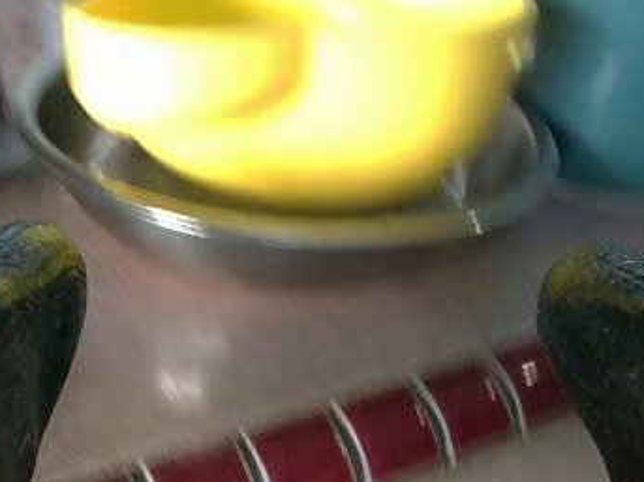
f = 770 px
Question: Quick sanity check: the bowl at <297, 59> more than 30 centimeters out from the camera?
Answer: no

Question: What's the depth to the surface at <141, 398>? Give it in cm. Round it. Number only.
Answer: 15

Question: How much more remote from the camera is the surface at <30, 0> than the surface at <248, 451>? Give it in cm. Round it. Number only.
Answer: 23

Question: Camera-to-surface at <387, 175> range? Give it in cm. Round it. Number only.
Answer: 18

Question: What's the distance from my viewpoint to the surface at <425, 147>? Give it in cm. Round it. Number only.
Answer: 18

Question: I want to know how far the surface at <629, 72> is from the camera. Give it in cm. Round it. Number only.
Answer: 22

